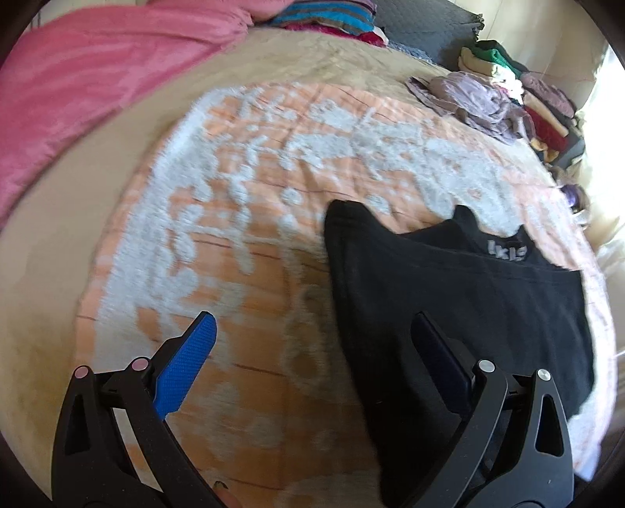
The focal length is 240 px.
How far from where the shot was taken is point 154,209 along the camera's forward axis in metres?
0.166

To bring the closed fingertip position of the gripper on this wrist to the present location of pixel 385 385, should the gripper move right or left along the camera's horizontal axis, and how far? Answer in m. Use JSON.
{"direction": "right", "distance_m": 0.041}

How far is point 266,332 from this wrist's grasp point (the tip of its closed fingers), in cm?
3.1

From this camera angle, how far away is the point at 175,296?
0.136 meters

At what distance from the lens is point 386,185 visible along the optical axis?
0.229 m

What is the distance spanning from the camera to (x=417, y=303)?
5.52 inches

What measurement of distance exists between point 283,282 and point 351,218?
59 millimetres

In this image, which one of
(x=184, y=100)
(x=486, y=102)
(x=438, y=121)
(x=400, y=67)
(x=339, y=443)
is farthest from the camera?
(x=400, y=67)

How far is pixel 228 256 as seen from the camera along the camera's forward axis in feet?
0.513

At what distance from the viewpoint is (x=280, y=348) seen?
0.133 meters

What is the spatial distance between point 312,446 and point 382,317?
0.291 ft

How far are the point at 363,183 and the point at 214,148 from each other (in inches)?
6.10

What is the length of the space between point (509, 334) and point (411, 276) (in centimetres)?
11.2

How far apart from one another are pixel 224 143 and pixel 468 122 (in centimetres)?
57.1

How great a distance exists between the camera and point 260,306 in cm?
14.3

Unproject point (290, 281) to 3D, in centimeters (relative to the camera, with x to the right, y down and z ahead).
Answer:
(-1.4, 2.1, 15.5)

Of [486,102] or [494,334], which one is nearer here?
[494,334]

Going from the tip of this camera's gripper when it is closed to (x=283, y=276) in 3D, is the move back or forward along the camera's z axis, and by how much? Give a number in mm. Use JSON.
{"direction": "forward", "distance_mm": 26}

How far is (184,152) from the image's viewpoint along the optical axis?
0.209 meters

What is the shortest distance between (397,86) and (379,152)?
1.342 feet

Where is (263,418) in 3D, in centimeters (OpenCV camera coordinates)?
(-2.8, 9.5, 10.9)

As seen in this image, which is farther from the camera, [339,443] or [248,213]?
[248,213]

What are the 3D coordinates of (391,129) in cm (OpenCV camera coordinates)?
(11.4, -17.3, 30.3)

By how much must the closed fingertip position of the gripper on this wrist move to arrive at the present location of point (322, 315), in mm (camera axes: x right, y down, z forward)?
(7, 7, 17)

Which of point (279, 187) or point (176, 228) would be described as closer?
point (176, 228)

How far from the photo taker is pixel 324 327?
144mm

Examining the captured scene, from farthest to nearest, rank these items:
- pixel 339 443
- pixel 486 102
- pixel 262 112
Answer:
pixel 486 102 → pixel 262 112 → pixel 339 443
